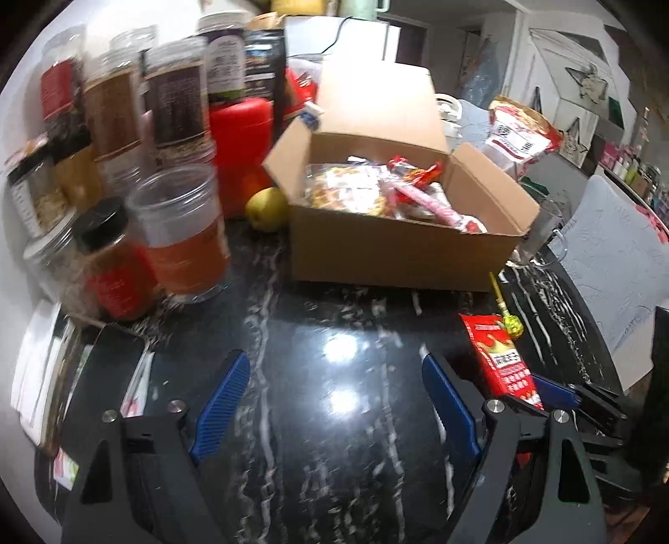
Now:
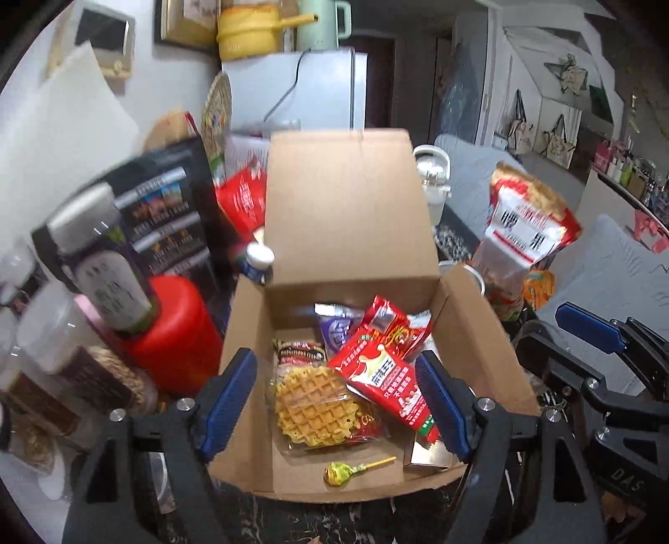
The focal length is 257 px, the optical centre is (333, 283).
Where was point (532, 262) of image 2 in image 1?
[522, 159]
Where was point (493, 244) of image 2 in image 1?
[492, 148]
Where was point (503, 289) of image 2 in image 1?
hidden
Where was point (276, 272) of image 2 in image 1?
[322, 124]
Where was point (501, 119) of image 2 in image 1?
hidden
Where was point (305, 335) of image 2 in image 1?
hidden
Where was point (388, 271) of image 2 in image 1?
[408, 140]
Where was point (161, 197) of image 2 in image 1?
[251, 56]
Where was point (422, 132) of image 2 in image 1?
hidden
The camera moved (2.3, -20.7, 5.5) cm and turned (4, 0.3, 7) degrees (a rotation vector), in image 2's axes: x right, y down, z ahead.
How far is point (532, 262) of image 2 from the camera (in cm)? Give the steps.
Match in image 1: (522, 159)
Lens distortion: too large to triangulate
Depth ~ 29.1 cm
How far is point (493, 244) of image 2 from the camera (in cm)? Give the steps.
Match in image 1: (492, 148)
Lens distortion: too large to triangulate
Depth ~ 34.1 cm
